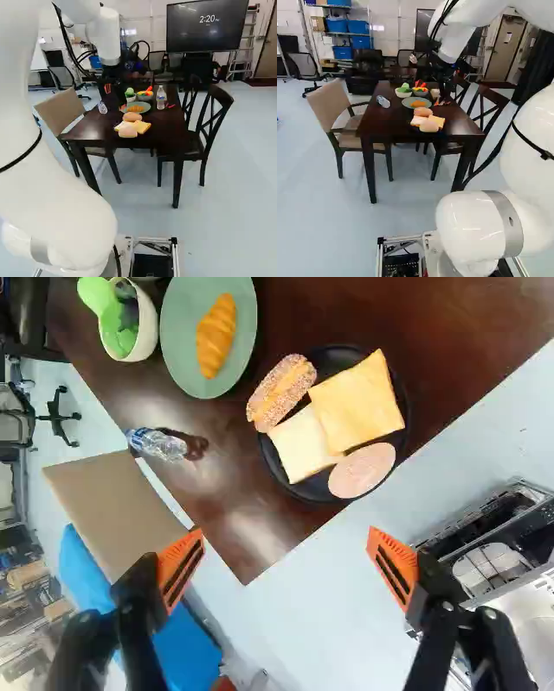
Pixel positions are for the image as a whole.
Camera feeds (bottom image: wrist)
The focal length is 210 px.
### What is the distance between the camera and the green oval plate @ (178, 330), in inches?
17.3 in

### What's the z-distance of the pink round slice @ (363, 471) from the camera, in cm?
29.5 cm

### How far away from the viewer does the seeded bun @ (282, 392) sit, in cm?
31.6 cm

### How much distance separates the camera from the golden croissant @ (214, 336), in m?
0.372 m

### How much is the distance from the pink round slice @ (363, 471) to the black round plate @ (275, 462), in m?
0.173 m

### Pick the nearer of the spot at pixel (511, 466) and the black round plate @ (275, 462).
the black round plate @ (275, 462)

